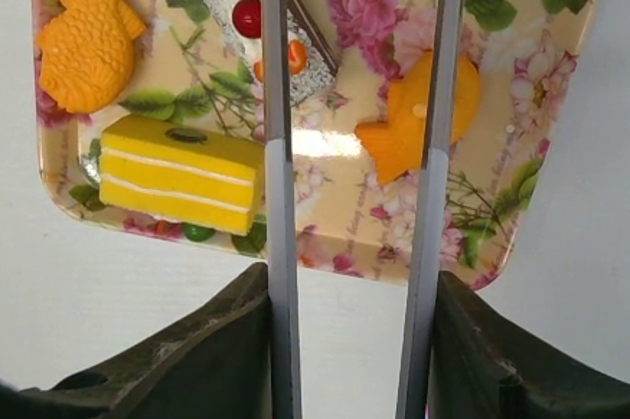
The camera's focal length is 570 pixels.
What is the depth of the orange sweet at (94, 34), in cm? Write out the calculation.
Actual size ~ 4.1 cm
Endpoints: (36, 40), (145, 29)
Apparent size = sqrt((145 - 36)**2 + (40 - 29)**2) = 110 px
Depth = focal length * actual size / apparent size = 570 * 4.1 / 110 = 21.2 cm
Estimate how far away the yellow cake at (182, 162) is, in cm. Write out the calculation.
Actual size ~ 4.0 cm
Endpoints: (170, 219), (190, 128)
Apparent size = sqrt((190 - 170)**2 + (219 - 128)**2) = 93 px
Depth = focal length * actual size / apparent size = 570 * 4.0 / 93 = 24.5 cm
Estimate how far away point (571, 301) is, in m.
0.279
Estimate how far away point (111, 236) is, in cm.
27.7
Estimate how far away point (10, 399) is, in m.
0.033
